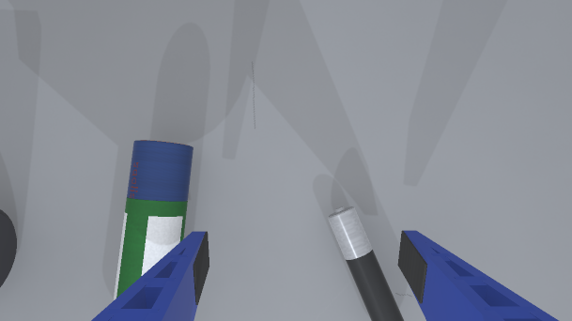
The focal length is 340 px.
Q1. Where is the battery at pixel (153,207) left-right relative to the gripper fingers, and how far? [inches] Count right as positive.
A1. -2.0

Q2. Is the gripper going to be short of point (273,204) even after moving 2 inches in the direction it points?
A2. No.

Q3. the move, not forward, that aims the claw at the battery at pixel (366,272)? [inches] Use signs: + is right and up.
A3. [0.9, -0.4]

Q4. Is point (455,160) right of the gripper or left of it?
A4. right

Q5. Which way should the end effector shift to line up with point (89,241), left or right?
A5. left

